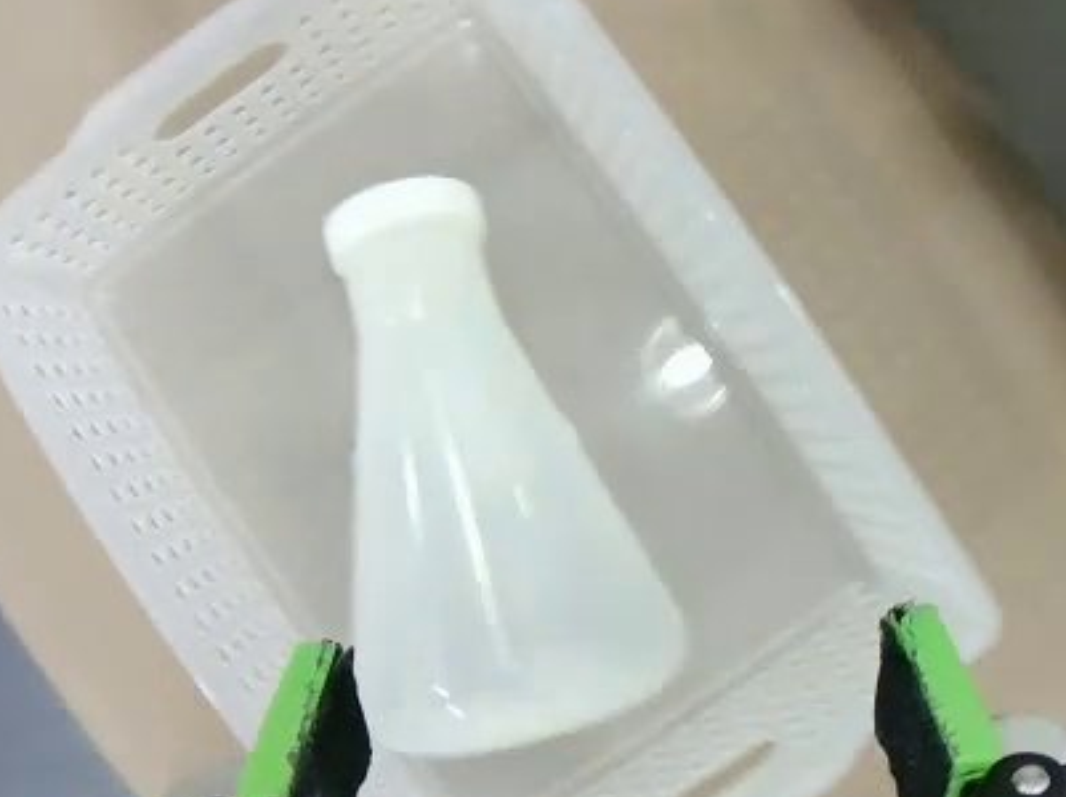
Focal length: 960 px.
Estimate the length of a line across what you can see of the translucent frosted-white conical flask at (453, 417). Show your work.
Actual span ≈ 16.8 cm
Endpoints: (389, 185), (543, 738)
Span in the image = √((543 - 389)² + (738 - 185)²) = 574 px
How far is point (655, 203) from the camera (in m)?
0.307
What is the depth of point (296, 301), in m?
0.338
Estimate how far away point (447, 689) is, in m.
0.250
